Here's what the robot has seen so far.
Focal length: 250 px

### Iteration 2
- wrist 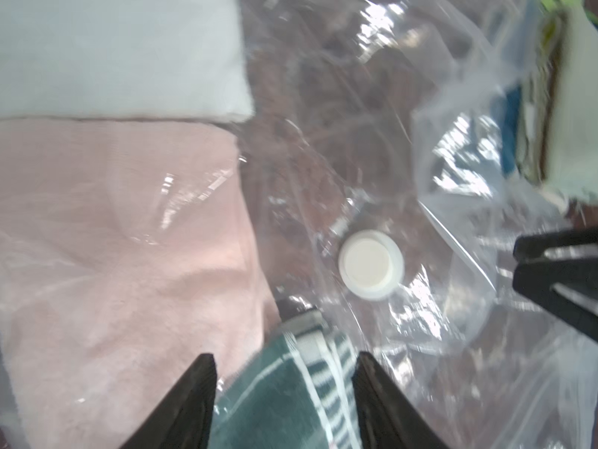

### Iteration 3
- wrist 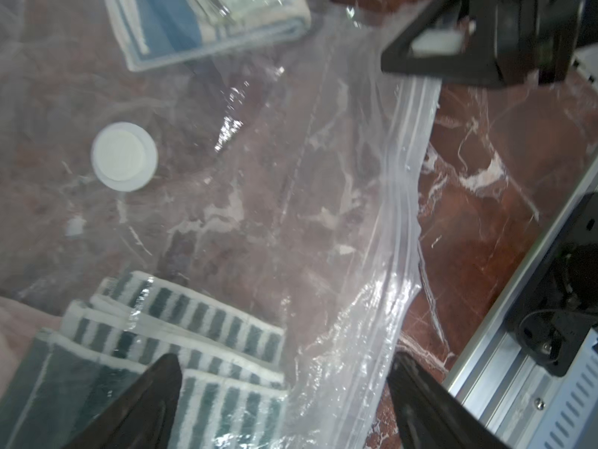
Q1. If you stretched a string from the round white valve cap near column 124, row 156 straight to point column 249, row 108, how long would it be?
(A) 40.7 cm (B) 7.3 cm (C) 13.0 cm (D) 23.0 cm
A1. (C) 13.0 cm

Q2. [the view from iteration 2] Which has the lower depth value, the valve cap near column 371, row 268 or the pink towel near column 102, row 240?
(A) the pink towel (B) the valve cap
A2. (A) the pink towel

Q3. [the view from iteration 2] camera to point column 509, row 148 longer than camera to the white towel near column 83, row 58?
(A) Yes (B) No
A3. (A) Yes

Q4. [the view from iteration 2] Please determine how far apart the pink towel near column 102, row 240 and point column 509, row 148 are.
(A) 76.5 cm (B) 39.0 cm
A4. (B) 39.0 cm

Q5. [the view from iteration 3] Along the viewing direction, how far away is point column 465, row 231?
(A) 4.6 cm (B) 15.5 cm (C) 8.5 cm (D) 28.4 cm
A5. (D) 28.4 cm

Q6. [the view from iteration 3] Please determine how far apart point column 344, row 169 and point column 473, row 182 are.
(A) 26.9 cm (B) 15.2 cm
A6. (B) 15.2 cm

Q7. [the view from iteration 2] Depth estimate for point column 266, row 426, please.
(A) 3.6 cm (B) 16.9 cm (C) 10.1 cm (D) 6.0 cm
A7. (B) 16.9 cm

